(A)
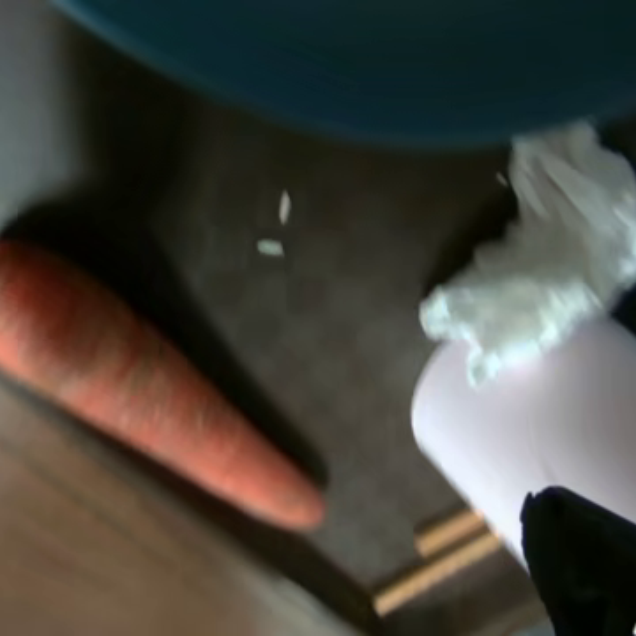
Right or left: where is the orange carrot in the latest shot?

left

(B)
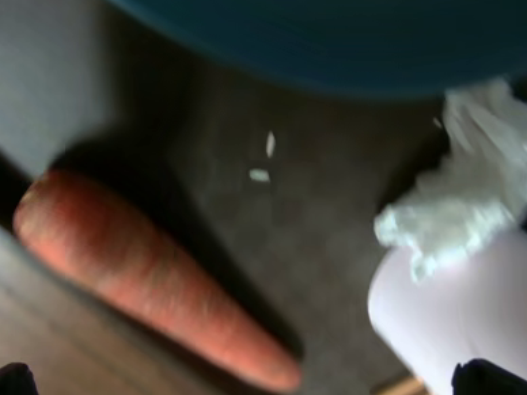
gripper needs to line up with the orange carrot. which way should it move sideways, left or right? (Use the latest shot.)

left

